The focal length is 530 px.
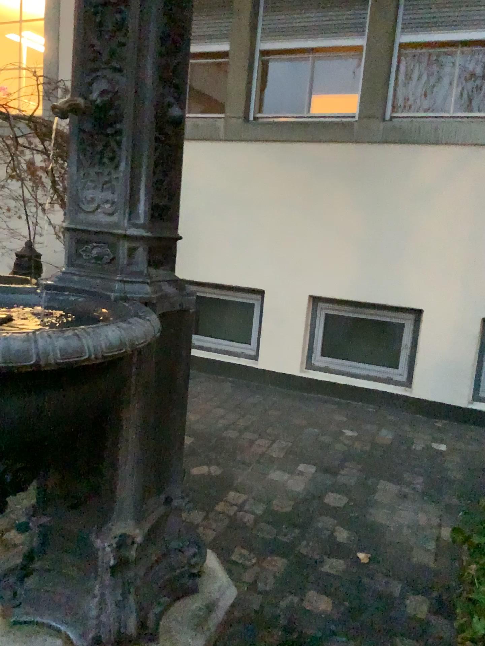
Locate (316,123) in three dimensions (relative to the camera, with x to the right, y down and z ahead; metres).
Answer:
(0.50, -1.29, 3.59)

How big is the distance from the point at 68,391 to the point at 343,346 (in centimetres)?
302

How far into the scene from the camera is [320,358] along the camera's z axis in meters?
3.84

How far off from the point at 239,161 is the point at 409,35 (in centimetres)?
133

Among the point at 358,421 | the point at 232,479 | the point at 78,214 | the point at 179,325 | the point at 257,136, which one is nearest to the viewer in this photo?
the point at 78,214

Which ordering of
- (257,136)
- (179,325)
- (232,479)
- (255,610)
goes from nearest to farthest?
(179,325) → (255,610) → (232,479) → (257,136)

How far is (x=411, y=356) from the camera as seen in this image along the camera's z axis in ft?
11.8

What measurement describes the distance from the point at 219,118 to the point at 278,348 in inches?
67.5

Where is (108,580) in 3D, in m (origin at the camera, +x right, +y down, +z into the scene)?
(-0.35, 0.70, 1.41)

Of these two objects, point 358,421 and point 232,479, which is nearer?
point 232,479

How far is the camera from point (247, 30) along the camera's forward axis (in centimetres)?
369

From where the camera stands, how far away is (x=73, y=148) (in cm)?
140

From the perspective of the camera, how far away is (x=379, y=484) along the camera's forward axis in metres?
2.55

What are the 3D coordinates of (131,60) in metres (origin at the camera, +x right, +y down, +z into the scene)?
(-0.27, -0.62, 1.29)

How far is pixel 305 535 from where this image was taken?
2115 mm

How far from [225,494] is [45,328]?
155cm

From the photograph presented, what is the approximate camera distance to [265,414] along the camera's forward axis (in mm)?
3334

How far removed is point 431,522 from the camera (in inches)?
89.1

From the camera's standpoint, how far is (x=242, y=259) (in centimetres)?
388

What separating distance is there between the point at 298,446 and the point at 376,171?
6.02ft

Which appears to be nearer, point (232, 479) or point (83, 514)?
point (83, 514)

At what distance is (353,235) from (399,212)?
32 cm

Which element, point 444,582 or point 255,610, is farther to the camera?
point 444,582
